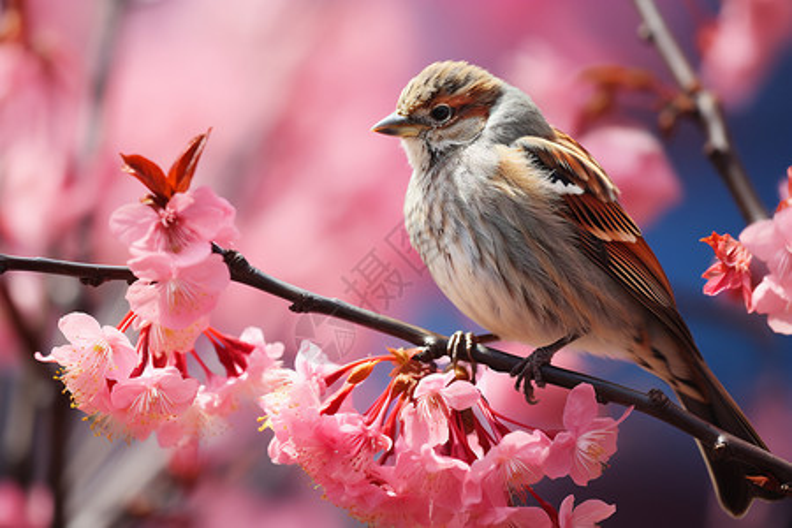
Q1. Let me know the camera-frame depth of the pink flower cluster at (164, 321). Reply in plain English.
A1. Approximately 25.5 centimeters.

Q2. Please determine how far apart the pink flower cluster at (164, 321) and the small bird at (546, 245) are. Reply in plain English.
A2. It's about 11.3 centimeters.

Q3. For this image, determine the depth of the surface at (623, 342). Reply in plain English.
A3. About 33.5 centimeters from the camera.

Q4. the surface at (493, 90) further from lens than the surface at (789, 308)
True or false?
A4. True

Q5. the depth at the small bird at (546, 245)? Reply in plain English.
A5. It's about 32.3 centimeters away.

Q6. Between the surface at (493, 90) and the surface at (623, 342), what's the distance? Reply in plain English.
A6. roughly 7.8 centimeters

